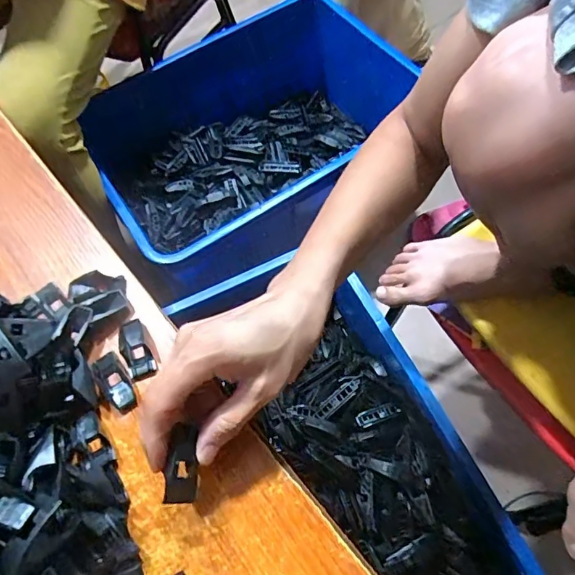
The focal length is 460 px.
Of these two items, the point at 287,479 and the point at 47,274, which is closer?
the point at 287,479

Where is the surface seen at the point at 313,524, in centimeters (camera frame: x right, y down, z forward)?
(1.5, 13.9, 27.3)

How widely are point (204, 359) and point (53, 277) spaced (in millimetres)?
189

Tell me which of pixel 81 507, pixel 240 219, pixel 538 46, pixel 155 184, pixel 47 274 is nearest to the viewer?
pixel 538 46

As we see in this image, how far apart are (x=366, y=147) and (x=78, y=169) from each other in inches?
19.55

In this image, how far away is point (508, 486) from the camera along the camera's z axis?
792 millimetres

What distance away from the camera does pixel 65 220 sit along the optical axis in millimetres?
387

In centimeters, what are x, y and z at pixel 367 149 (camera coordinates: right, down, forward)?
(6.5, -11.2, 37.7)

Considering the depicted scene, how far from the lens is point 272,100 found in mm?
1090

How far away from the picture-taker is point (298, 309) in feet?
0.90

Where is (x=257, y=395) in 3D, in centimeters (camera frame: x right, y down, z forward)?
(-1.7, 6.0, 25.9)

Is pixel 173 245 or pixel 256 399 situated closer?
pixel 256 399

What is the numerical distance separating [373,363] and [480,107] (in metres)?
0.47

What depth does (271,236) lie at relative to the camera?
0.79m

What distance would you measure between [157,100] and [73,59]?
276 millimetres

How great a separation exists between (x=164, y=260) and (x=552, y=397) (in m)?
0.54

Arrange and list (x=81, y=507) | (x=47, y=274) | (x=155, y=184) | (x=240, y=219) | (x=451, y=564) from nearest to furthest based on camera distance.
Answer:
1. (x=81, y=507)
2. (x=47, y=274)
3. (x=451, y=564)
4. (x=240, y=219)
5. (x=155, y=184)

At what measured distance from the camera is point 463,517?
0.57m

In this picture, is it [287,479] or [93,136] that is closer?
[287,479]

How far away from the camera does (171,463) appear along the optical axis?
0.844 feet

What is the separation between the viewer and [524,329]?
52.1cm

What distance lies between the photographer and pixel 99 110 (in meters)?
0.88

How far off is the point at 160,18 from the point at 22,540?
37.09 inches
